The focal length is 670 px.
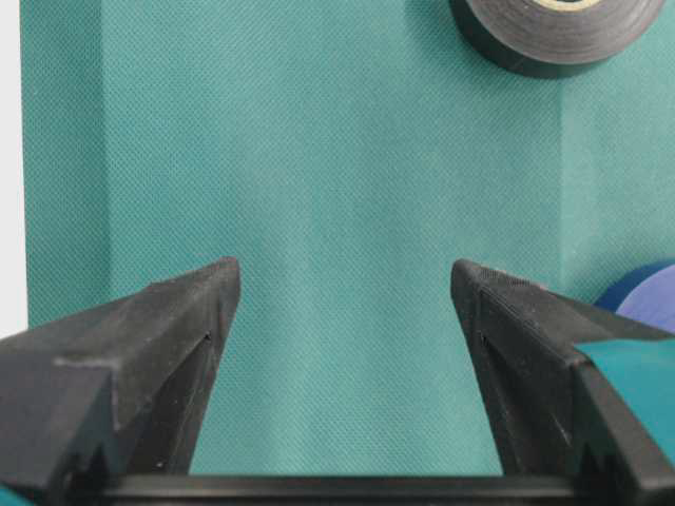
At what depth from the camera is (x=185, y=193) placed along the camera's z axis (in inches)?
8.77

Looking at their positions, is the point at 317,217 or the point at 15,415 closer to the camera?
the point at 15,415

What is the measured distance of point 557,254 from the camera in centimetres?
22.5

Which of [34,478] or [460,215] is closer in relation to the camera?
[34,478]

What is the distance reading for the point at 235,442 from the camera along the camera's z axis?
221 millimetres

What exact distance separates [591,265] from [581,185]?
0.089 ft

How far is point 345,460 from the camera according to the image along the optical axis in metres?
0.222

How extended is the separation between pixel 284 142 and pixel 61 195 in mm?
75

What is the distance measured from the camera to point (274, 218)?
0.733 feet

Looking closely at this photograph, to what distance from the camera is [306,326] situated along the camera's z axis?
0.731 ft

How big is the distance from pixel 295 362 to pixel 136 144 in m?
0.089

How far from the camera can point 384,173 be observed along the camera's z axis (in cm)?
22.5

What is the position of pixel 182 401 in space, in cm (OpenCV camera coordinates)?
(-2.8, 3.0, 13.1)

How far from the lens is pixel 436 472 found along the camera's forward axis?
222 millimetres

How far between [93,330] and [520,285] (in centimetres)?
8.2

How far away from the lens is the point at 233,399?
0.726ft

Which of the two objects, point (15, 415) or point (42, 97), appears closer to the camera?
point (15, 415)

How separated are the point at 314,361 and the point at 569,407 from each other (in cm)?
13.5

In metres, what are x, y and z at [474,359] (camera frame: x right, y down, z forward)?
(0.032, 0.024, 0.144)

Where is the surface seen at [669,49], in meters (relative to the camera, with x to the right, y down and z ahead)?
(0.118, -0.069, 0.229)

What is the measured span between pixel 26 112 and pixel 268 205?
8.5 cm
